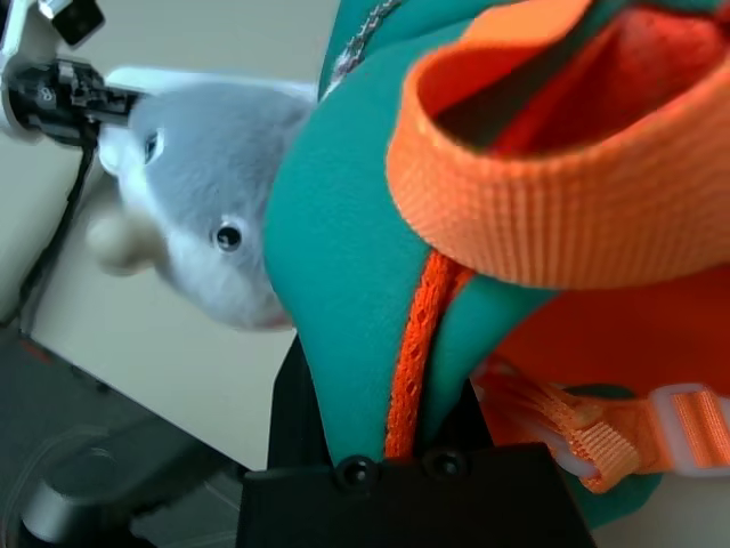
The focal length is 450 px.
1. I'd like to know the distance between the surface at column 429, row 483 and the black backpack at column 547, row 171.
no black backpack in this image
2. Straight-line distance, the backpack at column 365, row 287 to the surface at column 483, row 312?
approx. 2cm
